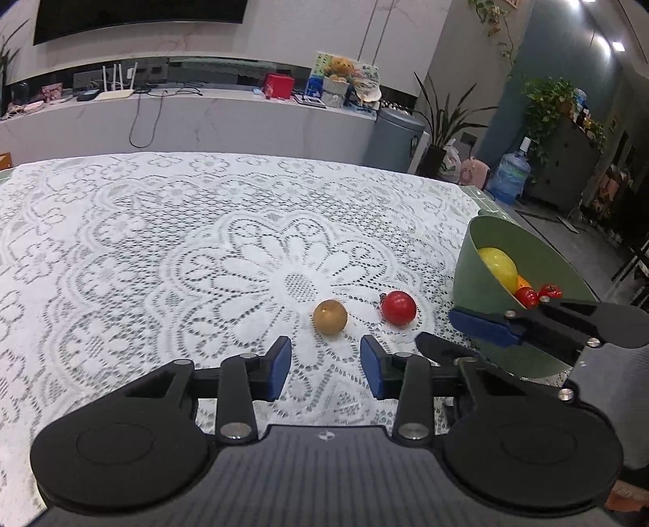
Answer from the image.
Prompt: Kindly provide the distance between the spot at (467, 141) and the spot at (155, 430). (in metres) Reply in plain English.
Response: Just about 2.60 metres.

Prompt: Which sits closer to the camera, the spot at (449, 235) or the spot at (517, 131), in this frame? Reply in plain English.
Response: That's the spot at (449, 235).

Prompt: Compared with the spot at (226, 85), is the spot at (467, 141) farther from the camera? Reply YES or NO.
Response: YES

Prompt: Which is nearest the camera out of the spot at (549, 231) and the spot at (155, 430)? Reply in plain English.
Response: Looks like the spot at (155, 430).

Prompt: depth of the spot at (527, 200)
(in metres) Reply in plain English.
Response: 2.29 metres, roughly.

